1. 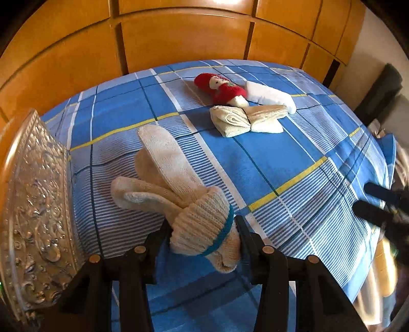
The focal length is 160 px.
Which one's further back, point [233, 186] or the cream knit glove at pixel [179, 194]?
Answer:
point [233, 186]
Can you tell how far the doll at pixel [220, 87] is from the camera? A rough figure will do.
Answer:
approximately 20 cm
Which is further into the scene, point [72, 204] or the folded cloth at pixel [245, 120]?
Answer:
the folded cloth at pixel [245, 120]
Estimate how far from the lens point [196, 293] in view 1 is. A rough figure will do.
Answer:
approximately 10 cm
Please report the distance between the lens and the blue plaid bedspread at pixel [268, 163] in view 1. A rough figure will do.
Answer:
approximately 17 cm
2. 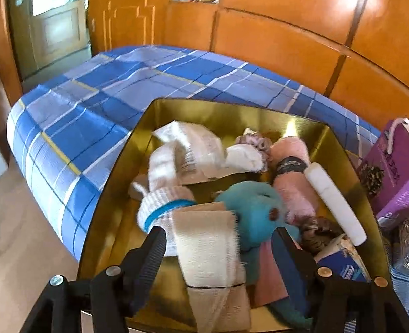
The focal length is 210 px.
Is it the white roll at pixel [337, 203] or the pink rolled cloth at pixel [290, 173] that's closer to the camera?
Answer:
the white roll
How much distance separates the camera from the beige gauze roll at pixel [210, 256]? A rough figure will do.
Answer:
approximately 13 cm
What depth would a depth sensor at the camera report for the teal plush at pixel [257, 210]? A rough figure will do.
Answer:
approximately 15 cm
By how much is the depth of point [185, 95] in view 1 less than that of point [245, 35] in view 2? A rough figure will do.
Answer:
28 cm
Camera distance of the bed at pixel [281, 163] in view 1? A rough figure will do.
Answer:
approximately 17 cm
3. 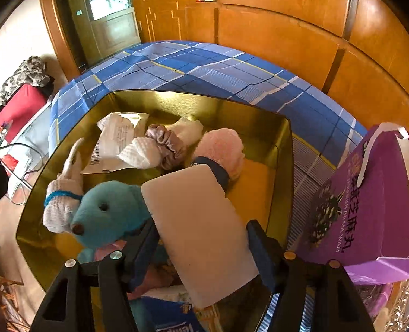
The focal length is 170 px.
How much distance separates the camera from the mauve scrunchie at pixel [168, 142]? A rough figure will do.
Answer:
approximately 16 cm
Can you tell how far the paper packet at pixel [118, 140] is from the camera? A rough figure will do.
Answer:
approximately 18 cm
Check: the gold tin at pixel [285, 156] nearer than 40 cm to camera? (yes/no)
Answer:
yes
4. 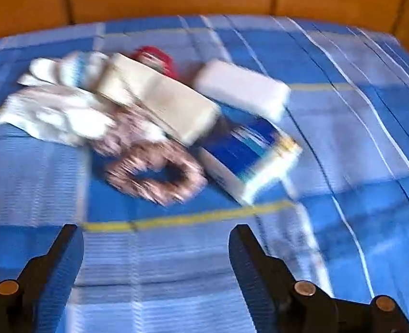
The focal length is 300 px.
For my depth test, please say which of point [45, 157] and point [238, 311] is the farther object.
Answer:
point [45, 157]
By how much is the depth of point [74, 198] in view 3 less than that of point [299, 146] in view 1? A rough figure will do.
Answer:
6 cm
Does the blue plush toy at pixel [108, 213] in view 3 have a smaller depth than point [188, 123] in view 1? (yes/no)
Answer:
yes
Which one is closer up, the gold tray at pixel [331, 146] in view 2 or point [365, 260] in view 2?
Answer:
point [365, 260] in view 2
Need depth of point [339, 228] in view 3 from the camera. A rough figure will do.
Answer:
approximately 8 cm
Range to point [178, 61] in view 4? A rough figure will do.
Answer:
approximately 36 cm
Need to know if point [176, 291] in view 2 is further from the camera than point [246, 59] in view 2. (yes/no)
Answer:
no
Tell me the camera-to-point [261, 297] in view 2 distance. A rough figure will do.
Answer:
approximately 14 cm
